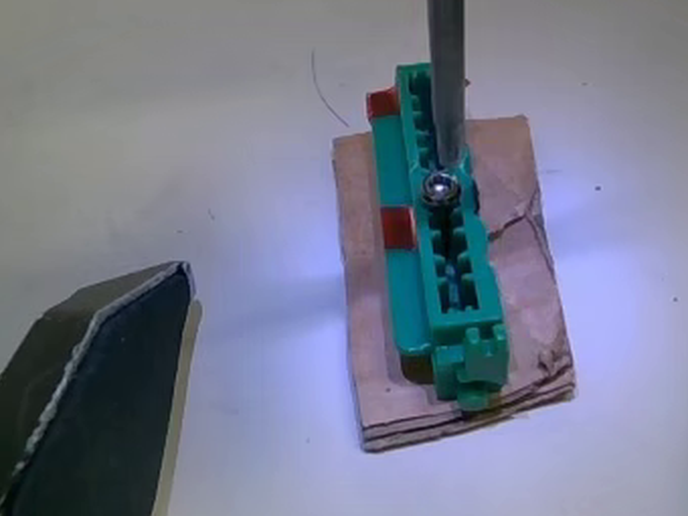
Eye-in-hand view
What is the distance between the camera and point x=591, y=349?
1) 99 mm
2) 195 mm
1)
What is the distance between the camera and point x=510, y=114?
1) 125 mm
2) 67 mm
1)
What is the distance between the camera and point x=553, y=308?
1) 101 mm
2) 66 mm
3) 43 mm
1)
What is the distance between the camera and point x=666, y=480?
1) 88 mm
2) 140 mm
1)
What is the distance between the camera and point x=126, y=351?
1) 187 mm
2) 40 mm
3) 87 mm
3)
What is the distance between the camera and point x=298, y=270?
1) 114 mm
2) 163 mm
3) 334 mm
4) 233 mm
1)
